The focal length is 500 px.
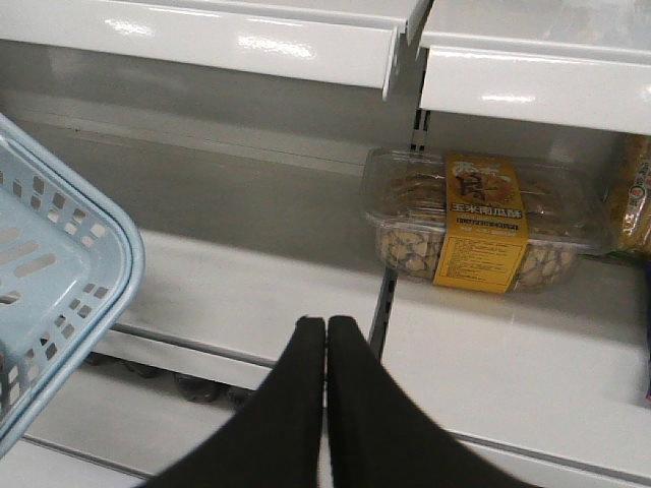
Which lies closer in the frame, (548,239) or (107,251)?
(107,251)

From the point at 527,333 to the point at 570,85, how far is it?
31.8 centimetres

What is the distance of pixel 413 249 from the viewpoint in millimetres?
503

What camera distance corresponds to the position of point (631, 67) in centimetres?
21.2

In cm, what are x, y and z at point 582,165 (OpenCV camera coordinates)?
(31.0, -7.4, 61.5)

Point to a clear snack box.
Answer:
(477, 219)

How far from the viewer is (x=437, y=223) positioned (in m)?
0.476

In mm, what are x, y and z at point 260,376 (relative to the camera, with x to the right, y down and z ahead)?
(-58, 134, 448)

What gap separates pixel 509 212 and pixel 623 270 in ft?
0.605

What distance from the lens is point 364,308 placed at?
506mm

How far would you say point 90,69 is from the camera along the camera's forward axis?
737 millimetres

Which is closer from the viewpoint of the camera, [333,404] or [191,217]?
[333,404]

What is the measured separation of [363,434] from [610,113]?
20.8cm

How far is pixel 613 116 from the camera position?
8.73 inches

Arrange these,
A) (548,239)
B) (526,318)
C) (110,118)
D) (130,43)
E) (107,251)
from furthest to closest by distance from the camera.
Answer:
1. (110,118)
2. (526,318)
3. (548,239)
4. (107,251)
5. (130,43)

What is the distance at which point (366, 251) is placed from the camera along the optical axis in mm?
580

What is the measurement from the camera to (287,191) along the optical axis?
68.0 centimetres

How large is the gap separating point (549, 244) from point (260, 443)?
1.456 ft
